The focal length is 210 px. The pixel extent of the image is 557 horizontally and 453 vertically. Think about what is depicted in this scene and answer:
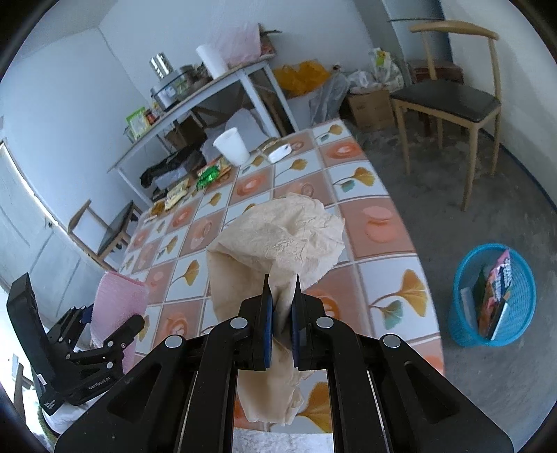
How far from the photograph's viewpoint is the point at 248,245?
11.6cm

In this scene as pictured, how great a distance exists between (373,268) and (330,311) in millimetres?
61

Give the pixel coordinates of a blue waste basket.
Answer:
[494,296]

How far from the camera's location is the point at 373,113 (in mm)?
1175

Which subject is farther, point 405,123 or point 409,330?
point 405,123

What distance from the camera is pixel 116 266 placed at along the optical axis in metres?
1.194

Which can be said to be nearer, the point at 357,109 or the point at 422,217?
the point at 422,217

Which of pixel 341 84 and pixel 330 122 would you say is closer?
pixel 330 122

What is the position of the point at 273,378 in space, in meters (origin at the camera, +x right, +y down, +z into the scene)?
(-0.006, 0.081, 0.097)

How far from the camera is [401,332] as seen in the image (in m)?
0.151

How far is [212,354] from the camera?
2.31 inches

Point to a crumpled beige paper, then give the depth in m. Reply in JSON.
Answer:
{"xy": [279, 244], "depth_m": 0.108}

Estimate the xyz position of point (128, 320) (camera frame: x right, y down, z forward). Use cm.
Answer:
(-15.4, 8.9, 15.6)

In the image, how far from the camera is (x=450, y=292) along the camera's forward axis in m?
0.500

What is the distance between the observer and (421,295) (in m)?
0.175

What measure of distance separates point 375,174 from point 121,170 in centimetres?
157.6

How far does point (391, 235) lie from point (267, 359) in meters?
0.210

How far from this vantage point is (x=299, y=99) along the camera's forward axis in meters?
1.384

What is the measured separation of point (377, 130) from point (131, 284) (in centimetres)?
152.8
